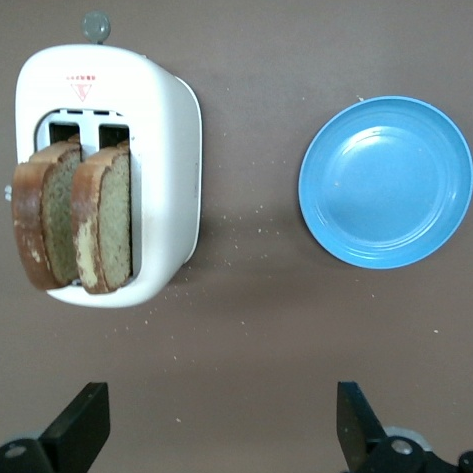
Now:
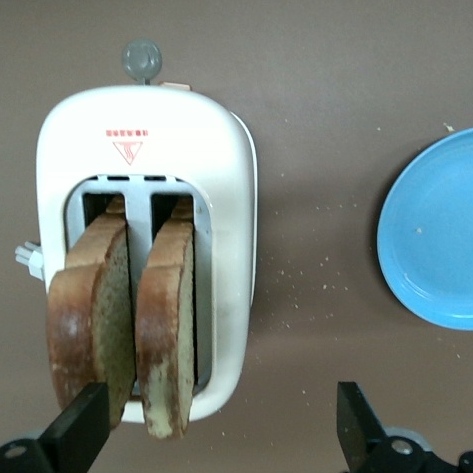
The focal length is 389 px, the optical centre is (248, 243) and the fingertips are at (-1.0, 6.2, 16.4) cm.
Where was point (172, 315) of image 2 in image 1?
[95, 190]
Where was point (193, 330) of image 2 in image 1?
[129, 231]
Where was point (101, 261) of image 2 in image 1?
[54, 161]
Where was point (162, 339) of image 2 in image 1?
[87, 205]
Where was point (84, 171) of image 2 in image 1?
[49, 104]
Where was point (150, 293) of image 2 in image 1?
[81, 175]
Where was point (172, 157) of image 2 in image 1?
[113, 96]
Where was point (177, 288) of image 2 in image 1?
[101, 175]
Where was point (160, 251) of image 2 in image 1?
[96, 157]
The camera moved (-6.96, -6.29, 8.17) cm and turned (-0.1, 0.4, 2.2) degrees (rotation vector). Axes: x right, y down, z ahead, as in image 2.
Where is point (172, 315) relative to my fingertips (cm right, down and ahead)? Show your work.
Match in image 1: (95, 190)
Lens distortion: small
Corrected for the turn = (95, 190) rotated by (0.1, -0.4, -2.2) degrees = (90, 195)
Parallax in y = 195 - 315 = -120 px
Pixels from centre = 195 - 243 = -48 px
Depth = (focal length · move down - pixels from centre · move ahead) / parallax = (389 · (-6.29) - (-48) · 8.17) / (-120) = (-2446.81 - (-392.16)) / (-120) = -2054.65 / (-120) = 17.1 cm
Right of the camera = (x - centre x) · depth / focal length = (172 - 248) · 17.1 / 389 = -3.3 cm
Down from the camera = (y - centre y) · depth / focal length = (315 - 243) · 17.1 / 389 = 3.2 cm
Offset = (right, down, depth) - fingertips = (-3.3, 3.2, 17.1) - (-1.0, 6.2, 16.4) = (-2.3, -3.0, 0.7) cm
Between the fingers? no
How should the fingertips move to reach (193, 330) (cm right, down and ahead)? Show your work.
Match in image 1: (129, 231)
Lens distortion: small
Corrected for the turn = (129, 231) rotated by (0.1, -0.4, -2.2) degrees = (126, 235)
Parallax in y = 235 - 330 = -95 px
Pixels from centre = 235 - 243 = -8 px
Depth = (focal length · move down - pixels from centre · move ahead) / parallax = (389 · (-6.29) - (-8) · 8.17) / (-95) = (-2446.81 - (-65.36)) / (-95) = -2381.45 / (-95) = 25.1 cm
Right of the camera = (x - centre x) · depth / focal length = (193 - 248) · 25.1 / 389 = -3.5 cm
Down from the camera = (y - centre y) · depth / focal length = (330 - 243) · 25.1 / 389 = 5.6 cm
Offset = (right, down, depth) - fingertips = (-3.5, 5.6, 25.1) - (-1.0, 6.2, 16.4) = (-2.5, -0.6, 8.7) cm
Between the fingers? no
